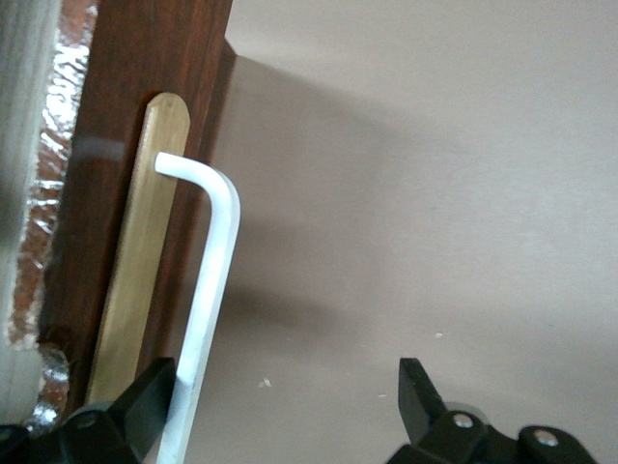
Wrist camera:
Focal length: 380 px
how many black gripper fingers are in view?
two
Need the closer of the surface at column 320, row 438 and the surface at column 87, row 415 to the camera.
The surface at column 87, row 415.
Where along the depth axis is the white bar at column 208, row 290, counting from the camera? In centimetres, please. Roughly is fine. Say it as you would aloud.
Thirteen centimetres.
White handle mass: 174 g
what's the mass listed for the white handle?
The white handle's mass is listed as 174 g.
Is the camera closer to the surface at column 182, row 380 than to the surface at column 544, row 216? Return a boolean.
True
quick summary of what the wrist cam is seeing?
A white bent handle on a light wood strip fixed to a dark brown wooden surface, with shiny tape at the left, a plain pale surface at the right and black gripper fingers at the bottom.
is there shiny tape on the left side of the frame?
Yes, a strip of shiny tape runs along the left side.
